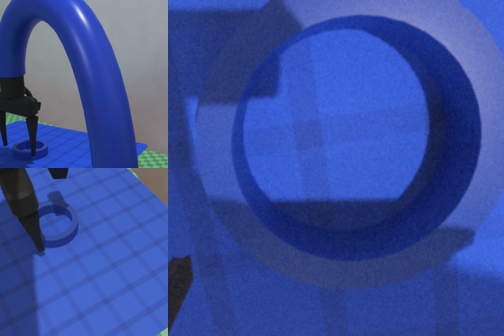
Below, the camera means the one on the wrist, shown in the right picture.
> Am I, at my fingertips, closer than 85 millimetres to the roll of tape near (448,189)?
Yep.
